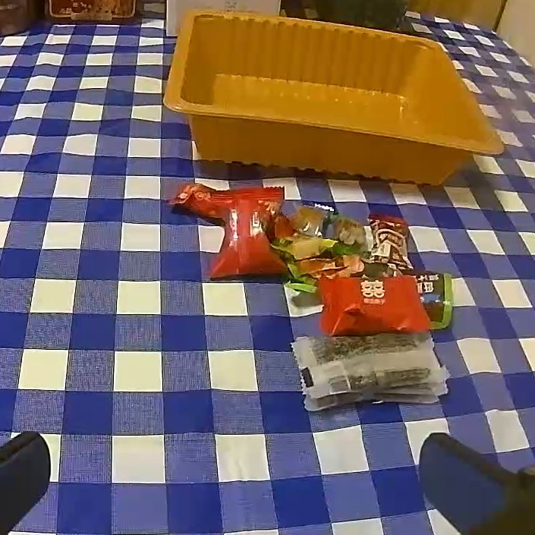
I'd like to know the width of the red snack packet at (x=357, y=307). I need it in meters. Just the number.
0.034
Do you think the yellow tray or the red snack packet at (x=357, y=307) is closer to the camera?
red snack packet
